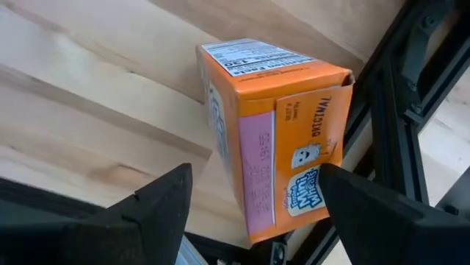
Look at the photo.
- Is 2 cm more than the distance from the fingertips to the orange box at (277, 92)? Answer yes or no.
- no
